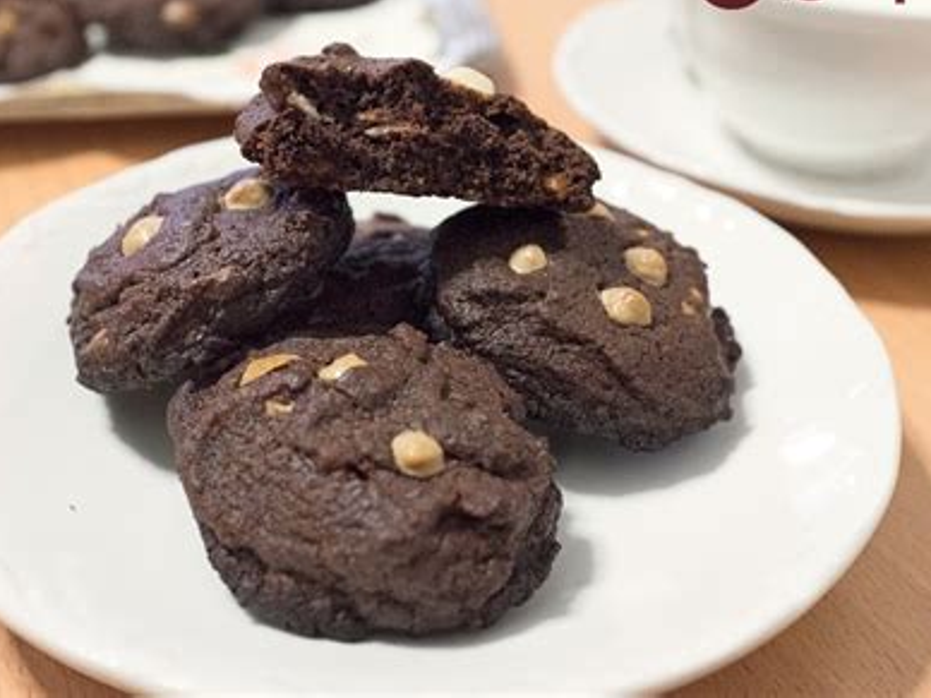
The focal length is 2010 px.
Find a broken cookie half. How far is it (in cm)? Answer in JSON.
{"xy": [409, 135], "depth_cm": 38.1}
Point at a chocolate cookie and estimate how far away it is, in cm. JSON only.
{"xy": [365, 485], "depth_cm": 34.4}
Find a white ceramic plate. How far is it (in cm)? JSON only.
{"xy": [627, 516], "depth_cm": 38.2}
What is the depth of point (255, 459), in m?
0.35
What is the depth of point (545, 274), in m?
0.39
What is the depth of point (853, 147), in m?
0.51
